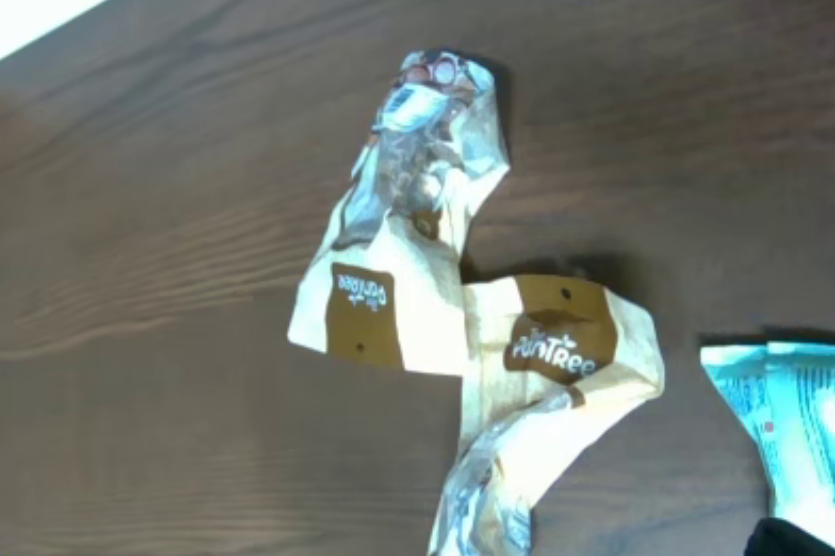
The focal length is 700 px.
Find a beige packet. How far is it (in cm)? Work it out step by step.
Position in the image: (380, 297)
Edge pixels: (373, 363), (442, 51)
Size in pixels = sqrt((442 - 373)^2 + (363 - 51)^2) = 320 px
Real size ≈ 22.1 cm
Distance from the camera = focal length * real size / size in pixels = 700 * 22.1 / 320 = 48.3 cm
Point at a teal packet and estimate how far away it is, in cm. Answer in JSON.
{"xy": [793, 386], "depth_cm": 33.2}
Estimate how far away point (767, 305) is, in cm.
37.6
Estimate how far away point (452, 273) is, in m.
0.437
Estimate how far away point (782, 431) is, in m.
0.329
